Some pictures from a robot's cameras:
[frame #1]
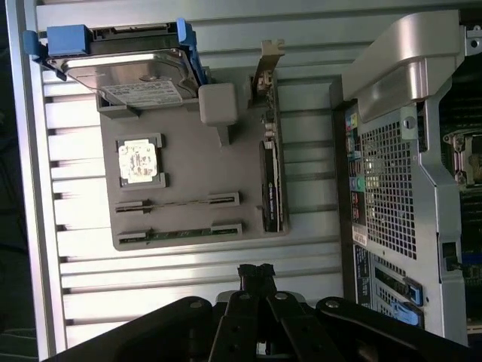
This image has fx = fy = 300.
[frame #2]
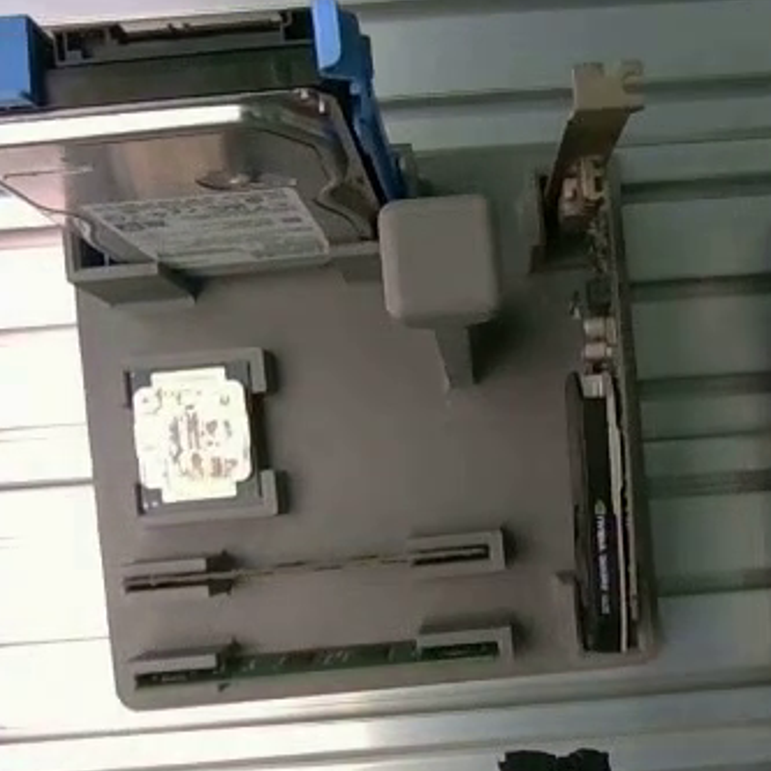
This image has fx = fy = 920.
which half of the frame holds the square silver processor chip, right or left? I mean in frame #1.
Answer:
left
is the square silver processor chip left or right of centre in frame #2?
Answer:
left
